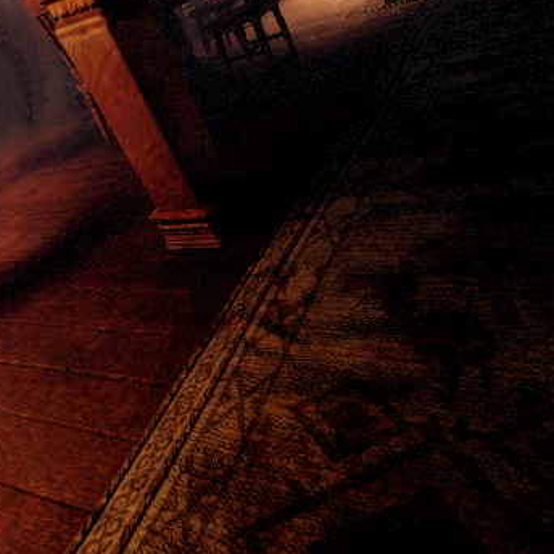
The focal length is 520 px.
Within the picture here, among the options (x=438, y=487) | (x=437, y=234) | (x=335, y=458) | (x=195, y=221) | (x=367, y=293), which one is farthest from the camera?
(x=195, y=221)

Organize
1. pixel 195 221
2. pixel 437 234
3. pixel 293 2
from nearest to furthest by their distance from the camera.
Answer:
pixel 437 234 → pixel 195 221 → pixel 293 2

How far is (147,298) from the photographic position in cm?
244

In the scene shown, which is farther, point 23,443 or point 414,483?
point 23,443

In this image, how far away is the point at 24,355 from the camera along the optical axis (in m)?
2.43

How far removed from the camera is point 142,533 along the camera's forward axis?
1.43m

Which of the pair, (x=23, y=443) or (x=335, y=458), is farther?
(x=23, y=443)

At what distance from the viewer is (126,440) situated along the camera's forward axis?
1773mm

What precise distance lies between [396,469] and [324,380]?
39cm

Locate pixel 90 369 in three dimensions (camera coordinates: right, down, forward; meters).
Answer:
(-0.77, 0.39, 2.16)

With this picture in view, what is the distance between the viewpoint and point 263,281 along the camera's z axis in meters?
2.17

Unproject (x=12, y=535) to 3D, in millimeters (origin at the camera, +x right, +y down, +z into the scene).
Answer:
(-833, 822, 1627)

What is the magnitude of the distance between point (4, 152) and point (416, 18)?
4.41 metres

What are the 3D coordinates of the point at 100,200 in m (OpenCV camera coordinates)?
(-1.21, -0.51, 3.64)

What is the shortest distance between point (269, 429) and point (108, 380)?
2.68 ft

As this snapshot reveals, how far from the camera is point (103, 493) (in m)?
1.61

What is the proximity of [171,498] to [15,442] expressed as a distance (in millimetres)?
835

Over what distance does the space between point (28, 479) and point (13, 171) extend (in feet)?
13.0

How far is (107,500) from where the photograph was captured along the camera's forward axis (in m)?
1.58

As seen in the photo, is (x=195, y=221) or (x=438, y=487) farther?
(x=195, y=221)

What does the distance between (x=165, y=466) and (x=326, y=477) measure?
53 centimetres

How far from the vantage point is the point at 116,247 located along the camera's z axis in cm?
298

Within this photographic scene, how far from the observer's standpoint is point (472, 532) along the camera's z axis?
1.13 meters
